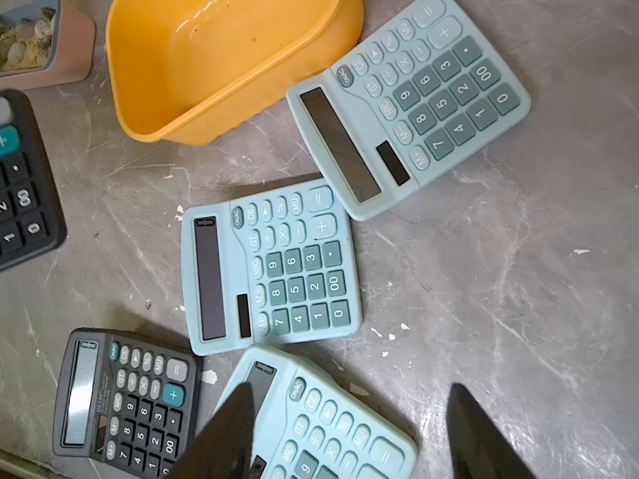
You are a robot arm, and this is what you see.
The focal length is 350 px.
> Set the gripper width for the pale blue calculator at (269,281): how wide is it? (Unit: inches) Roughly is fine.
6 in
> Checking: how far is the pale blue calculator at (269,281) from my camera right now? (Unit: inches) Roughly is fine.
12 in
> Before I do anything, I need to know how wide the light-blue calculator at (422,94) is. (Unit: inches) Roughly is fine.
6 in
> How far into the scene is the black calculator at (127,387), counting from the camera? (Unit: inches) Roughly is fine.
14 in
> Length of the straight line joining the pale blue calculator at (269,281) and the orange storage box at (235,14)? (Unit: inches) Roughly is fine.
10 in
> Now find how far the light-blue calculator at (422,94) is from the black calculator at (127,387). (Unit: inches) Roughly is fine.
15 in
